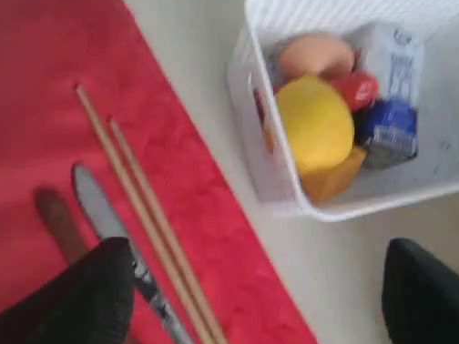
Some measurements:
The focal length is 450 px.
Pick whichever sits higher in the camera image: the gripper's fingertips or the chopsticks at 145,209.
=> the chopsticks at 145,209
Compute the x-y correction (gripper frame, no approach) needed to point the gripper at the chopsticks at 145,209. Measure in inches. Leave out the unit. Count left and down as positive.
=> (2.8, 2.5)
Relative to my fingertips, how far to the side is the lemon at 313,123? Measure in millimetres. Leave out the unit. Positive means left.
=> -33
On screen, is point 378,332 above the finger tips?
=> no
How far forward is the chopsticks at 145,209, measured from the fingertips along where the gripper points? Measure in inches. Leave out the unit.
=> 6.1
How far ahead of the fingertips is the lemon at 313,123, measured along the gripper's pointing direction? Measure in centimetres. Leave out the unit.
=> 14.5
